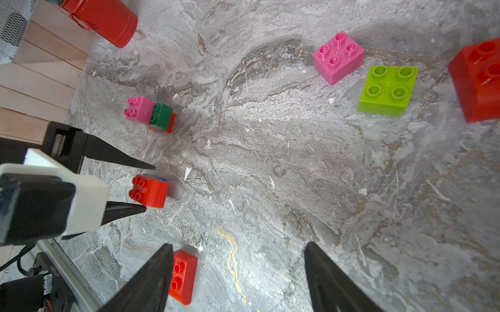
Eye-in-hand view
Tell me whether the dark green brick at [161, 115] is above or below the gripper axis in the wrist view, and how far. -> up by 21mm
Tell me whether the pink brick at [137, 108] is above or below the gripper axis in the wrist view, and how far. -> up by 32mm
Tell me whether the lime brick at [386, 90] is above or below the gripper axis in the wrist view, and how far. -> up by 67mm
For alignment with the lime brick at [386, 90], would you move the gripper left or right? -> right
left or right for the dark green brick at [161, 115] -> left
